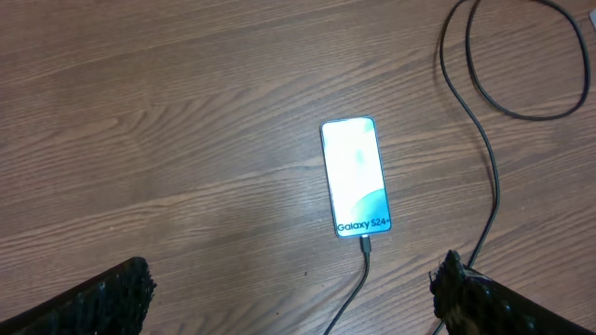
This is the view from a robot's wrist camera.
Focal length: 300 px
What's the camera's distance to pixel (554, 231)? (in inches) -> roughly 16.6 in
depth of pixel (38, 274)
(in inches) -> roughly 14.9 in
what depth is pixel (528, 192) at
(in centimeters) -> roughly 42.8 cm
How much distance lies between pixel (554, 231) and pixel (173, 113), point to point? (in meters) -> roughly 0.557 m
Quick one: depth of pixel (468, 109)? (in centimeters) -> roughly 42.0 cm
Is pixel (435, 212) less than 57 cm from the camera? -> yes
